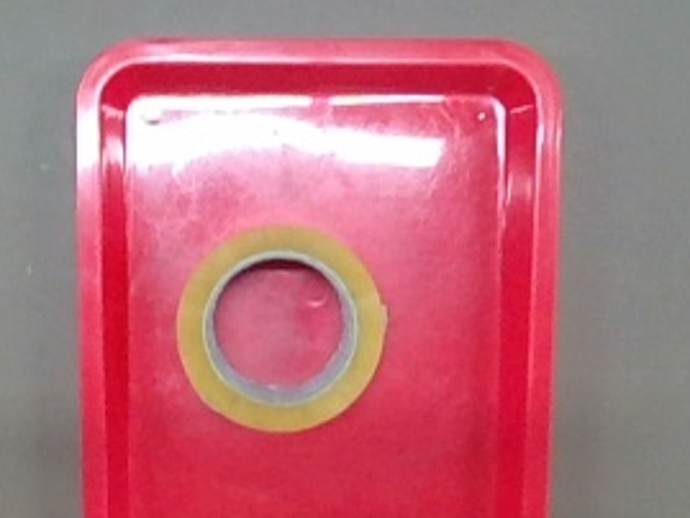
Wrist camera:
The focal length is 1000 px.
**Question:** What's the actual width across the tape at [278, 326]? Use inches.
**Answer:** 5 inches

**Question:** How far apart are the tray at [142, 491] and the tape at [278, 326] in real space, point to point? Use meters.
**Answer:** 0.13 meters

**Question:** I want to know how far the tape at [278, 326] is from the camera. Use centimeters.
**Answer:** 58 centimeters

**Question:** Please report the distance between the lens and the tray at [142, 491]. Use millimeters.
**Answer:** 591 millimeters

